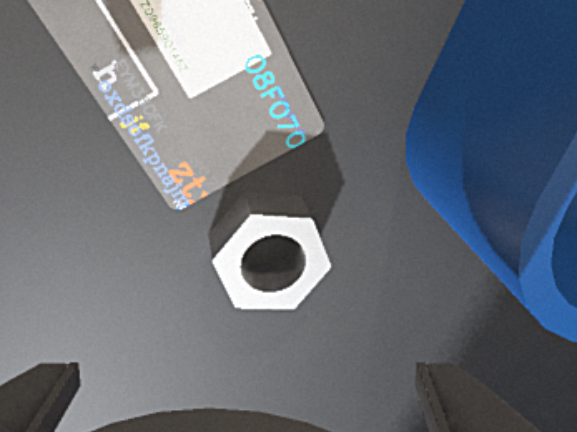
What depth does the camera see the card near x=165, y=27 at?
6.7 inches
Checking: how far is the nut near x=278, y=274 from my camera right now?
8.0 inches
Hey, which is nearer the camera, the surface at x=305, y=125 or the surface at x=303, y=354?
the surface at x=305, y=125
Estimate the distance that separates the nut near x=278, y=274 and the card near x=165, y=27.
3.3 inches
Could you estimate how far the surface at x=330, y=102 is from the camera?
7.4 inches
